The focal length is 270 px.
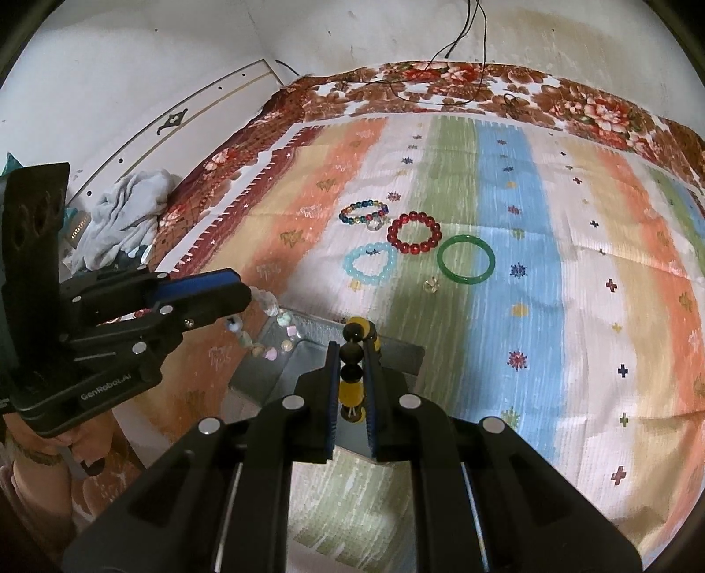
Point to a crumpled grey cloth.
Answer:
[124, 212]

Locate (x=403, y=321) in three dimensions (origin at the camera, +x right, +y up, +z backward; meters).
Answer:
(0.054, -0.038, -0.285)

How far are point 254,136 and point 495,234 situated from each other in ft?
2.533

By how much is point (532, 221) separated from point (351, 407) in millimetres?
356

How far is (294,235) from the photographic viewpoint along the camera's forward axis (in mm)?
406

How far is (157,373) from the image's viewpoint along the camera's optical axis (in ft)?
0.281

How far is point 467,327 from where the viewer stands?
260mm

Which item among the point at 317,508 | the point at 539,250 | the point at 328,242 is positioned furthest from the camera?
the point at 328,242

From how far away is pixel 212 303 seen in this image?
124 millimetres

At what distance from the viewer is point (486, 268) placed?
296mm

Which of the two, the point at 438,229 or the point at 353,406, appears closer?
the point at 353,406

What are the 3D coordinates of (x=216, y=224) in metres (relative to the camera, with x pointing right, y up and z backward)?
(-0.274, 0.122, -0.487)

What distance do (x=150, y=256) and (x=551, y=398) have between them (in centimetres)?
70.9

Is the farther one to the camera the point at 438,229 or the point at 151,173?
the point at 151,173

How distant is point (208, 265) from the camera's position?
1.365ft

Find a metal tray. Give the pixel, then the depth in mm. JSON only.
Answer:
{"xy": [397, 353], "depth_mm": 201}

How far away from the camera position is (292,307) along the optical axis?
32.1cm

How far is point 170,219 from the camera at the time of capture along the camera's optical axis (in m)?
0.554

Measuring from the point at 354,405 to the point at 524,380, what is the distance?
18.6 centimetres
